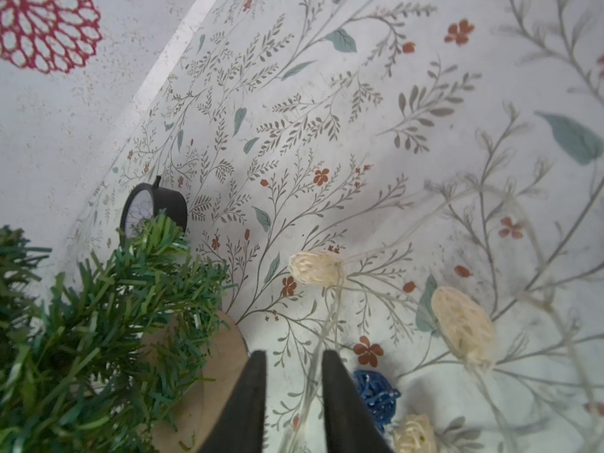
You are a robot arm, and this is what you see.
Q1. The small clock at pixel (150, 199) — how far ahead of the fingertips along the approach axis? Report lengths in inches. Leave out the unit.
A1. 8.5

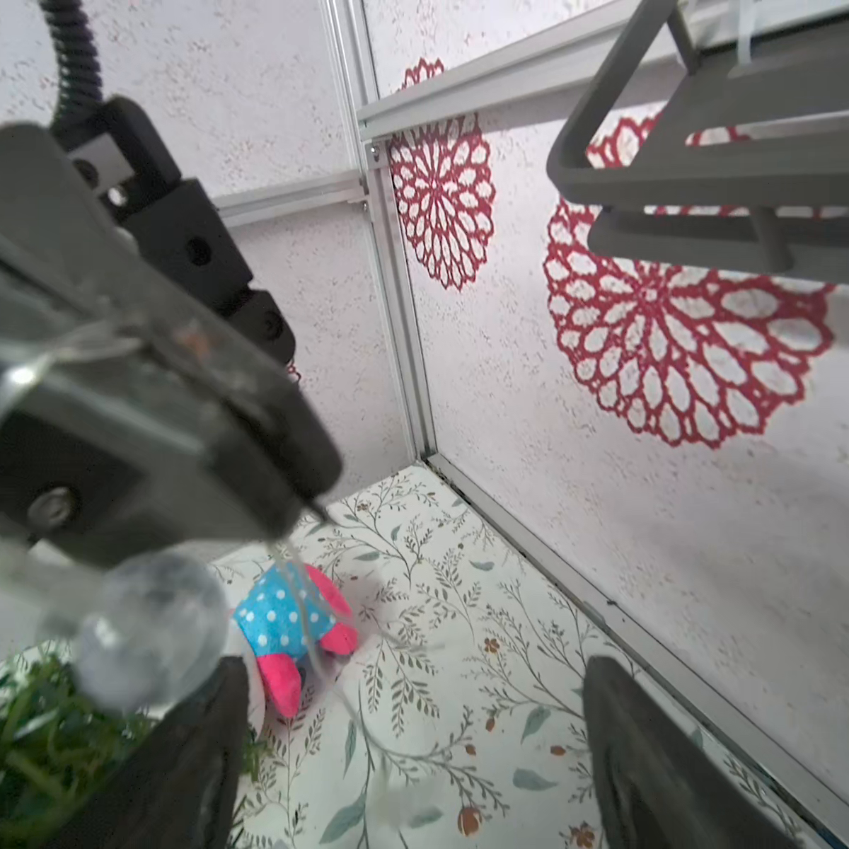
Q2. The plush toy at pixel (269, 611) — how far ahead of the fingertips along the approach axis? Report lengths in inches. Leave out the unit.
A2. 9.6

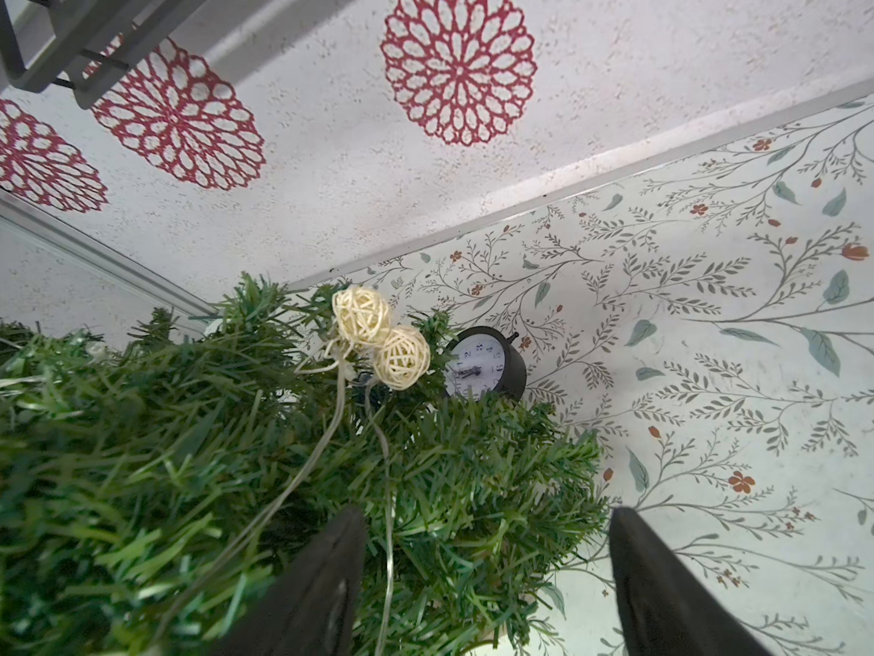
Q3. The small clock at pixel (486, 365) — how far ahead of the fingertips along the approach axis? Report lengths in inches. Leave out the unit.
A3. 9.8

